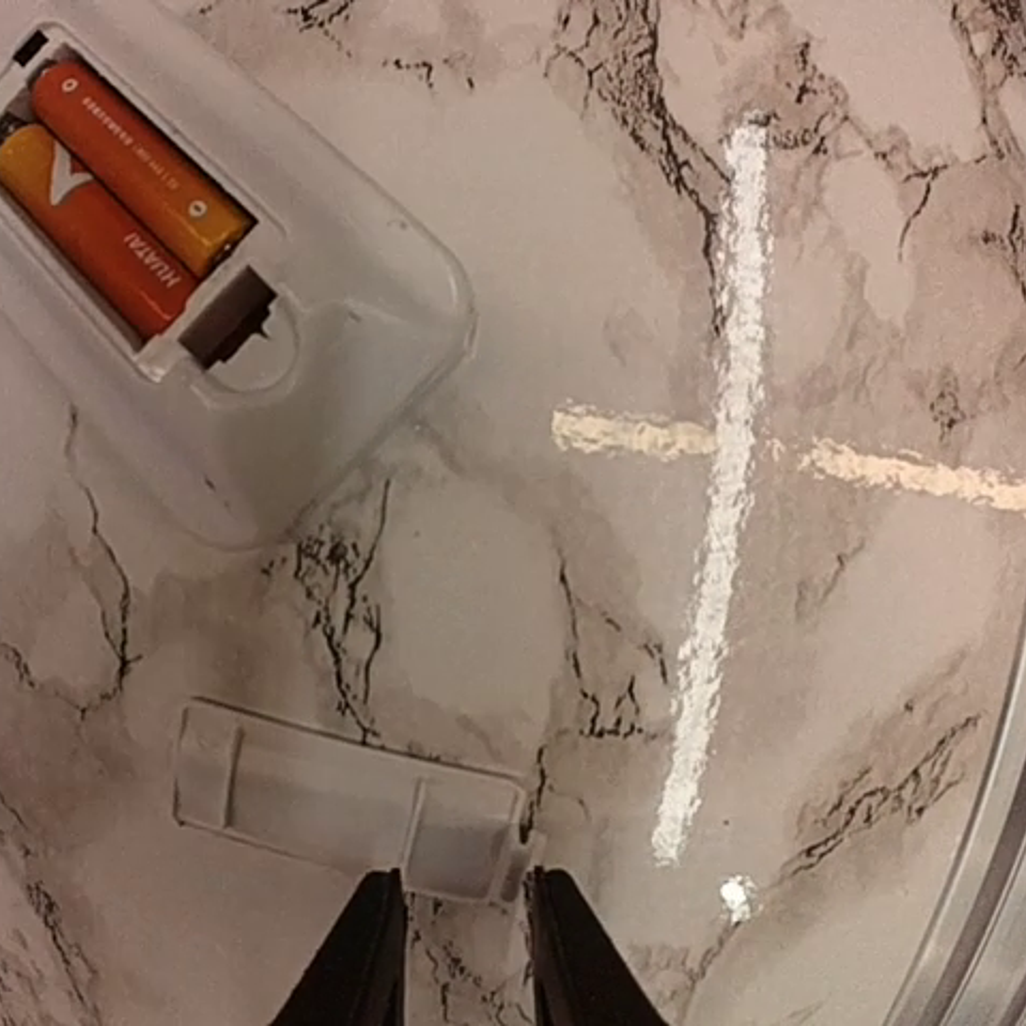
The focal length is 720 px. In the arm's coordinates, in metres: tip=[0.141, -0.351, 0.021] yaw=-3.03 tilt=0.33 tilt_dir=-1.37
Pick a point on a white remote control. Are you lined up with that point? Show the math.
White remote control: at (298, 321)
Going straight down, the gripper lands at: (470, 851)
Error right in the picture ≈ -0.016 m
Error up in the picture ≈ 0.077 m
Picture right, in the arm's axes = (cos(yaw), sin(yaw)) = (cos(-3.03), sin(-3.03)) = (-0.994, -0.111)
Picture up, in the arm's axes = (-sin(yaw), cos(yaw)) = (0.111, -0.994)
Move = error right × picture right + error up × picture up = -0.016 × (-0.994, -0.111) + 0.077 × (0.111, -0.994) = (0.024, -0.075) m
Target = tip + move = (0.141, -0.351) + (0.024, -0.075) = (0.165, -0.426) m
Length of the move = √(0.024² + (-0.075)²) = 0.079 m
Lined up (within 0.02 m)? 0.079 ≥ 0.02, so no
